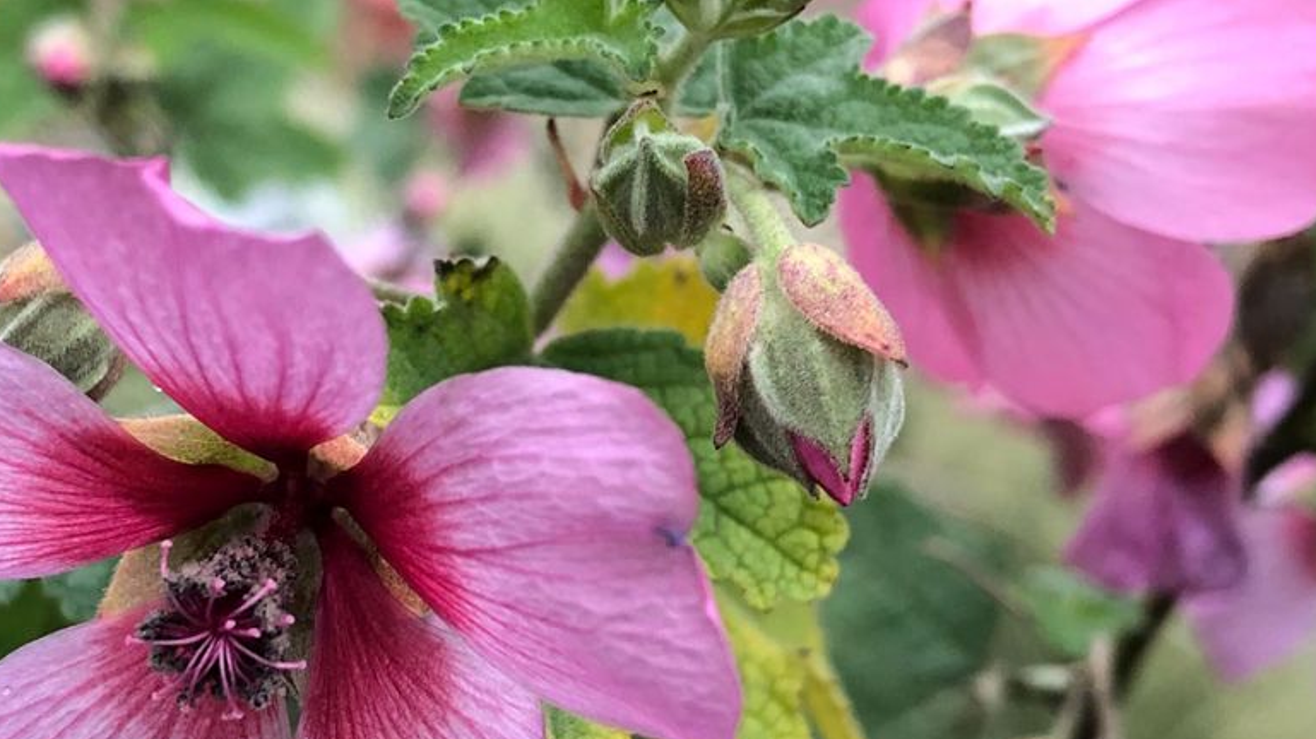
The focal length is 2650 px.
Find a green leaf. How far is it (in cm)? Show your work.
Position in the image: (858, 124)
Opposite edges: (721, 77), (1049, 194)
Size in pixels = √((1049 − 721)² + (194 − 77)²) = 348 px
True size ≈ 2.3 cm
Depth = focal length × true size ÷ size in pixels = 2650 × 2.3 ÷ 348 = 17.5 cm
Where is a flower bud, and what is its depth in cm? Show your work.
Position in the image: (808, 370)
Opposite edges: (777, 257), (842, 503)
Size in pixels = √((842 − 777)² + (503 − 257)²) = 254 px
True size ≈ 1.5 cm
Depth = focal length × true size ÷ size in pixels = 2650 × 1.5 ÷ 254 = 15.6 cm
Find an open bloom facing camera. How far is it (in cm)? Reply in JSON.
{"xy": [238, 603], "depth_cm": 16.4}
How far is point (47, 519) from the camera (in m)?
0.162
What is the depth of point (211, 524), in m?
0.173
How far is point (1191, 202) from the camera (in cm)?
18.6
